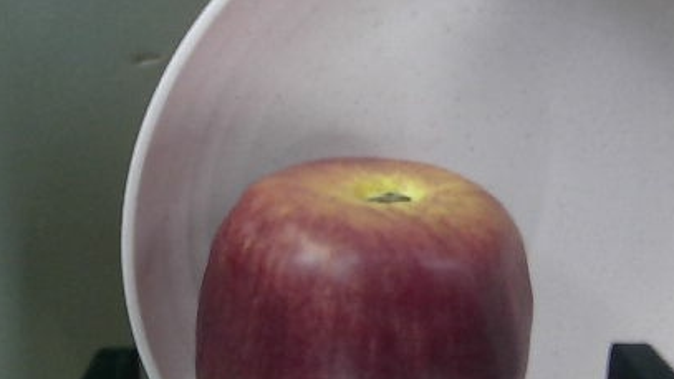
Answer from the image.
Quick check: fingertips to the bowl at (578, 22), along the approach axis, how far? Reply in plain English.
The bowl: 5.5 cm.
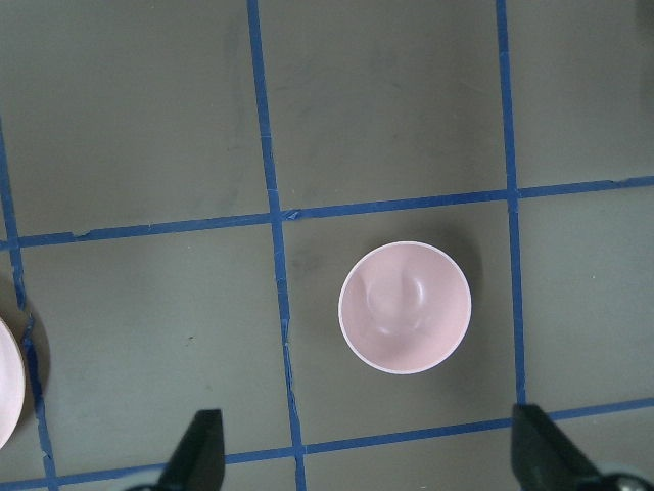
Quick check: fingertips to the bowl at (405, 302), along the approach axis, how far? Reply in plain English.
The bowl at (405, 302): 30.7 cm.
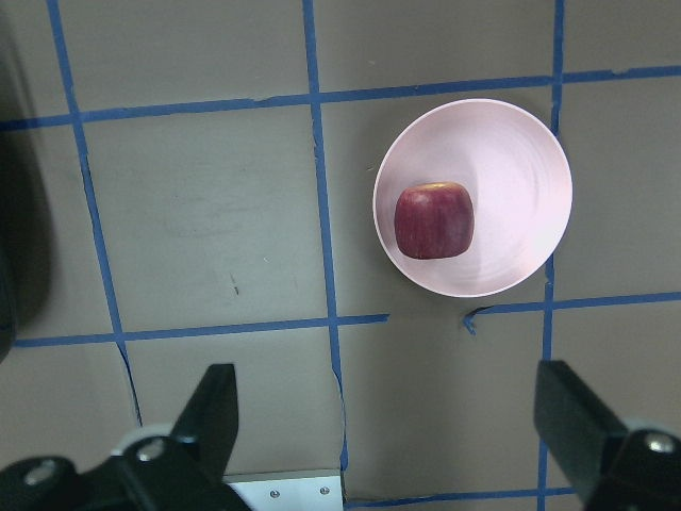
Quick check: fingertips to the bowl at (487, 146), along the approach axis, how far? Reply in plain English.
The bowl: 36.3 cm.
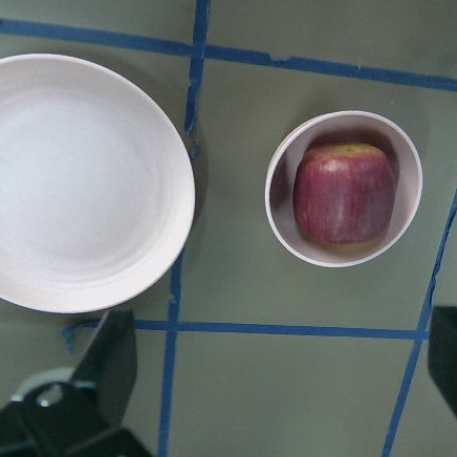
Quick check: fingertips to the bowl at (343, 126), along the approach axis, how far? Reply in plain English.
The bowl at (343, 126): 24.0 cm.
